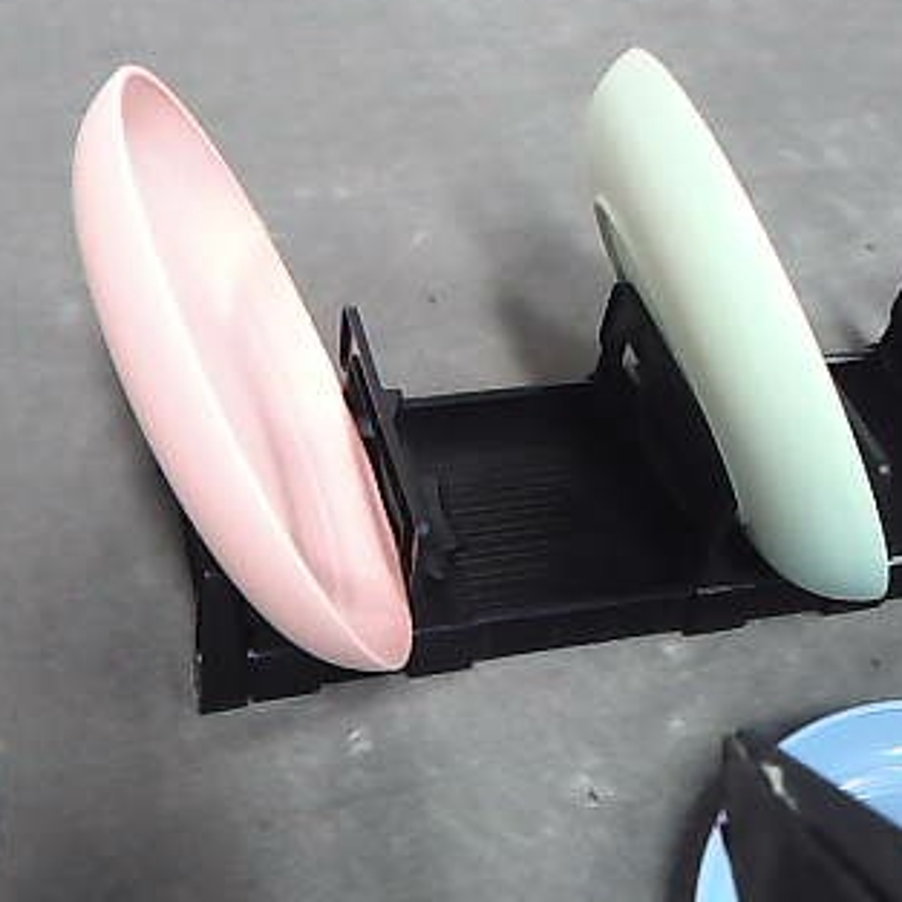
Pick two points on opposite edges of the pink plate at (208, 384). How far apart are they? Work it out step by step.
Actual size ~ 16.9 cm
Edges: (92, 105), (374, 669)
Size in pixels = sqrt((374 - 92)**2 + (669 - 105)**2) = 631 px
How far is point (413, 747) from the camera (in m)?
0.44
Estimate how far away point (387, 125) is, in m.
0.67
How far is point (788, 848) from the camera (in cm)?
10.3
